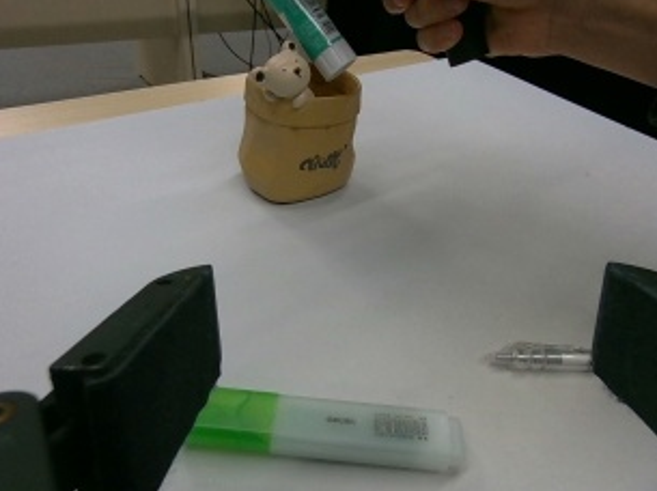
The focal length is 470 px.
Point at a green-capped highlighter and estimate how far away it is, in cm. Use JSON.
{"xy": [330, 427], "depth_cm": 19.4}
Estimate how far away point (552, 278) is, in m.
0.314
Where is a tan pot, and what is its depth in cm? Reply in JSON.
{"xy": [300, 143], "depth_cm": 30.5}
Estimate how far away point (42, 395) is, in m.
0.196
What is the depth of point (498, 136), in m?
0.477
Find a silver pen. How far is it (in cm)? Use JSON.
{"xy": [541, 356], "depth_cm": 25.4}
